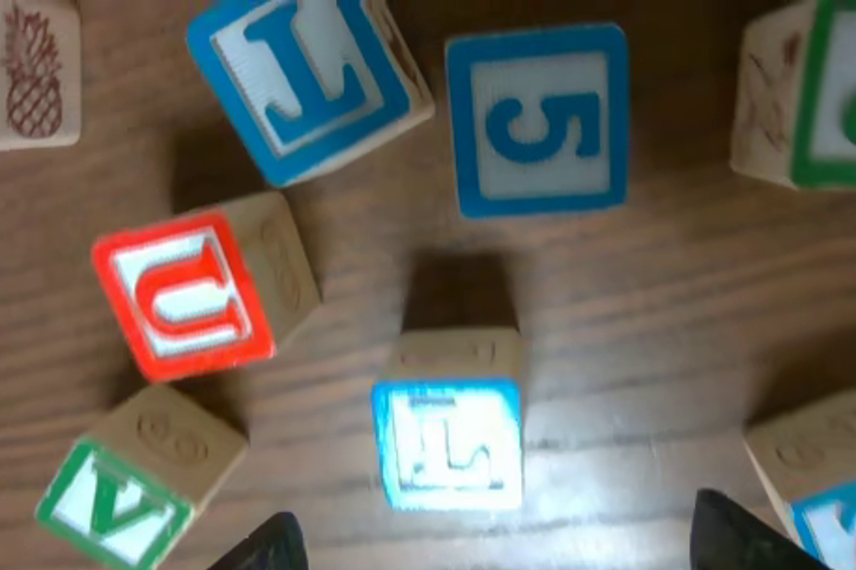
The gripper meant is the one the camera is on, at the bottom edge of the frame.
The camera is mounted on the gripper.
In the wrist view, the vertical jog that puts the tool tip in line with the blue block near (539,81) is 7 cm up.
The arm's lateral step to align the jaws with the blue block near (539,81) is 1 cm right.
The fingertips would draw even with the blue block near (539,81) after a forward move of 4 cm.
